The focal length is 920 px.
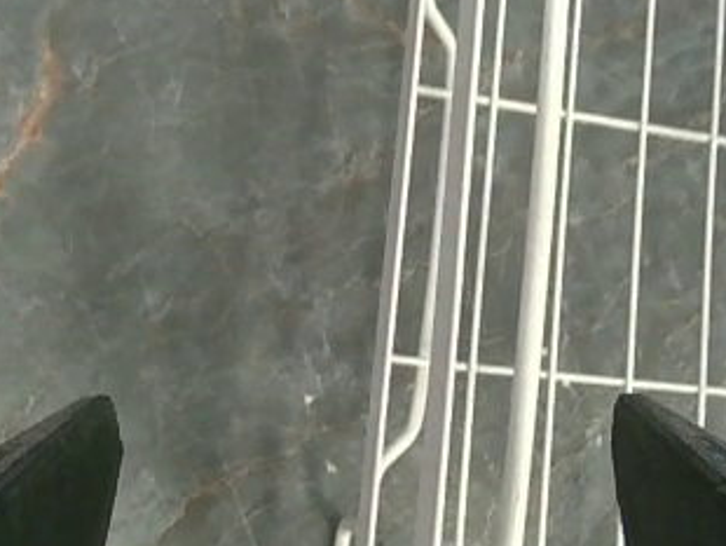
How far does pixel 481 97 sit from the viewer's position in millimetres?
332

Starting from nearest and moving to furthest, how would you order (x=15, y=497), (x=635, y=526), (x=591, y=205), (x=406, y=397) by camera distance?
(x=15, y=497) → (x=635, y=526) → (x=406, y=397) → (x=591, y=205)

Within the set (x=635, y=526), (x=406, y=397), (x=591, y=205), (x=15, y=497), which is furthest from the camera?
(x=591, y=205)

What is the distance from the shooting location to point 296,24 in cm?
32.3

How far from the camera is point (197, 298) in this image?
0.304 meters

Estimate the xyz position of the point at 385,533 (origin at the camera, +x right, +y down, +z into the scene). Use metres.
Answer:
(0.008, 0.088, 0.309)

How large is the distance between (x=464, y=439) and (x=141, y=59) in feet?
0.559

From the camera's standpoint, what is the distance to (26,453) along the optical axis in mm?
114

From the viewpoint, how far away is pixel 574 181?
0.340 meters

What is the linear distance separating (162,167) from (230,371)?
7.2 cm

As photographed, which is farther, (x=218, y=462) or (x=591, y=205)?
(x=591, y=205)

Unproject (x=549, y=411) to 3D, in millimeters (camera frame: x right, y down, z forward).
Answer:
(67, 50, 326)

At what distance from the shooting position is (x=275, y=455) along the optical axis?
0.304 m

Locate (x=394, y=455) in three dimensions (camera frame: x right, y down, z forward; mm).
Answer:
(10, 60, 300)

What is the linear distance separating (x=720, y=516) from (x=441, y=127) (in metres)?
0.245

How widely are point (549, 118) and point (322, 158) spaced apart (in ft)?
0.487

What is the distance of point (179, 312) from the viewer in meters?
0.303

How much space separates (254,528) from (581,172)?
174mm

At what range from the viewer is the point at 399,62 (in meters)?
0.330

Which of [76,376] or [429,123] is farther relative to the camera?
[429,123]

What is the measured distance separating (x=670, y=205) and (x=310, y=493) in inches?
6.83

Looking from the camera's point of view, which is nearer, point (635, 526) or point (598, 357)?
point (635, 526)

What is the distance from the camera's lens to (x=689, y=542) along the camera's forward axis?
0.360ft
